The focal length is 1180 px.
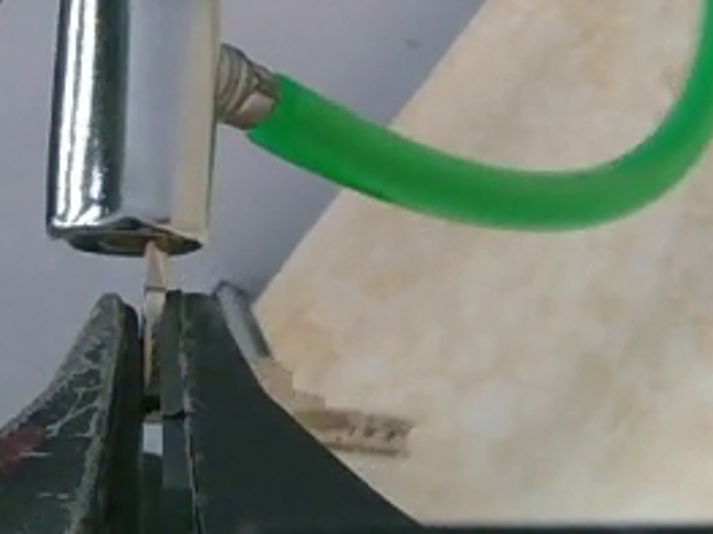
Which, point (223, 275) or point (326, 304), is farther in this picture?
point (223, 275)

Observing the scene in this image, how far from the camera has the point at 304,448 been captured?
0.094 meters

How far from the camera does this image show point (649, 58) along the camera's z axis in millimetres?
592

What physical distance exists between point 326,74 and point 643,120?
0.263 meters

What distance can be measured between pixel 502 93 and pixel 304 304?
0.178m

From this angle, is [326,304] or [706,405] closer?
[706,405]

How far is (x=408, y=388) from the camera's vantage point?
621 mm

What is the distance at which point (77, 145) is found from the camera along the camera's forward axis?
0.138m

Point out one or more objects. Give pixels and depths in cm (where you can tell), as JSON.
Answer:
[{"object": "silver key", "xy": [161, 275]}, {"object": "cylinder", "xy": [136, 90], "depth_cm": 13.7}]

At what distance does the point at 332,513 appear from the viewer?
0.081 m

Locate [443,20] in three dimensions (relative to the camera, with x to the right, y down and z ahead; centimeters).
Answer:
(5.6, -16.5, 78.5)

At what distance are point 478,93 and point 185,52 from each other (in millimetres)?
570

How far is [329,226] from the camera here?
762mm

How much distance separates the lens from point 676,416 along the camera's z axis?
1.583 ft

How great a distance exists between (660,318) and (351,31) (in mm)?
337

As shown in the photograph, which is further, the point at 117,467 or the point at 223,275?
the point at 223,275

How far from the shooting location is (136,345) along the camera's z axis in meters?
0.121

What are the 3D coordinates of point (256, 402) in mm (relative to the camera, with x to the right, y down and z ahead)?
(-9, 12, 104)
